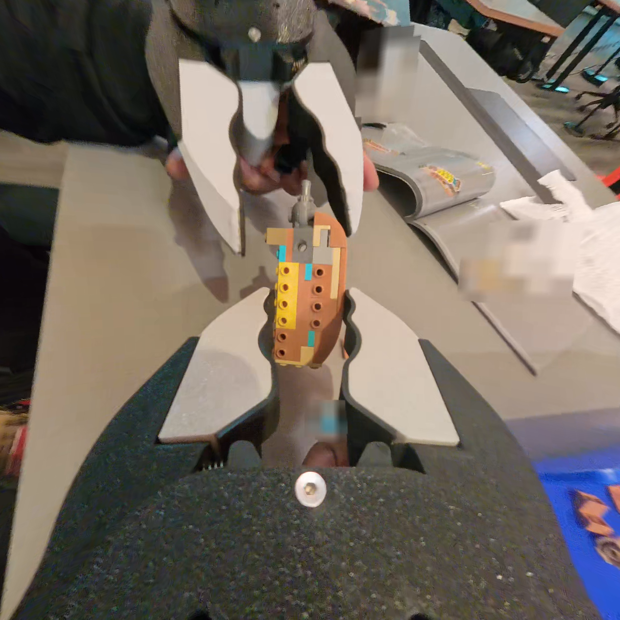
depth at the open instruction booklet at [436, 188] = 0.270 meters.
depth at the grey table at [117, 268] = 0.192 meters.
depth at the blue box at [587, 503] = 0.181 meters.
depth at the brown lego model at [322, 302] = 0.124 meters.
